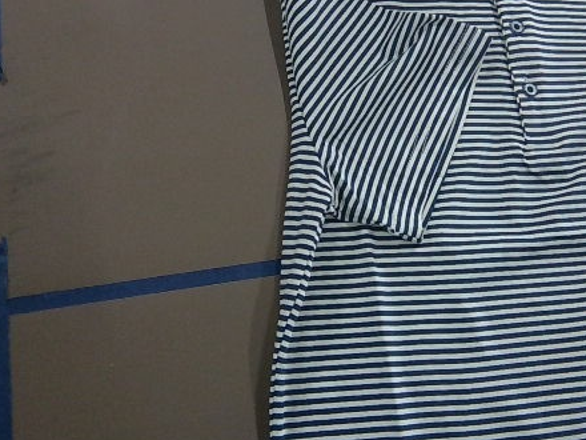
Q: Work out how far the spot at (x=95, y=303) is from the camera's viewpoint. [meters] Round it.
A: around 0.38 m
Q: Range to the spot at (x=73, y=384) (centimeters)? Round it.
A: around 37 cm
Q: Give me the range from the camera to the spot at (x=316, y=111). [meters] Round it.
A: around 0.42 m
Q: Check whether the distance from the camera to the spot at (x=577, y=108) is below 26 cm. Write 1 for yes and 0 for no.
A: 0
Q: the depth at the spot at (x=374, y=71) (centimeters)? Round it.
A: around 43 cm
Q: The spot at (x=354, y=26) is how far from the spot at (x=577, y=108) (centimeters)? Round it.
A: around 17 cm
